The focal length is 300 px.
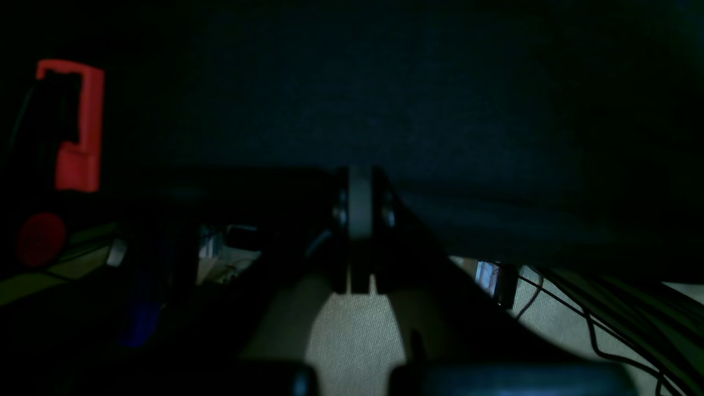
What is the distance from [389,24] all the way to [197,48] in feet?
0.267

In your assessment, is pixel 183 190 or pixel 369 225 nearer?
pixel 369 225

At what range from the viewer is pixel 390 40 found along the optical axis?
0.118 meters

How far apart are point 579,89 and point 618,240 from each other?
0.062 m

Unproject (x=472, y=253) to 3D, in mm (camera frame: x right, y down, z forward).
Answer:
(49, 22, 126)

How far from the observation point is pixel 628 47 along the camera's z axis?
109 mm

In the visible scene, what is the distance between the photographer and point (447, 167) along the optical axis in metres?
0.122

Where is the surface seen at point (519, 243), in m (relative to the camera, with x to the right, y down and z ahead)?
(0.067, 0.017, 0.123)

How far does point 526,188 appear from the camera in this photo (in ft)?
0.394

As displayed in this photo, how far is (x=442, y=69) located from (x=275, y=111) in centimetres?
7.0

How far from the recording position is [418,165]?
0.405 feet

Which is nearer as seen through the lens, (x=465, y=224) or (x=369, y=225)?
(x=369, y=225)

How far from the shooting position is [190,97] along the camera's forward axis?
13.0cm

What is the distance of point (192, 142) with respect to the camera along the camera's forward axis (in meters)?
0.133

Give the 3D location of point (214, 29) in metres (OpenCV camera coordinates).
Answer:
(-0.060, -0.072, 0.124)

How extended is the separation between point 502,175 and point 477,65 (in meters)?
0.044

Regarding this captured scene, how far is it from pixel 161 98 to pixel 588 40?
6.89 inches

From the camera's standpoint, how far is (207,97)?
0.423ft

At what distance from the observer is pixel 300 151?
12.8cm

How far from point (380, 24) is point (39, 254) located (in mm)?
161
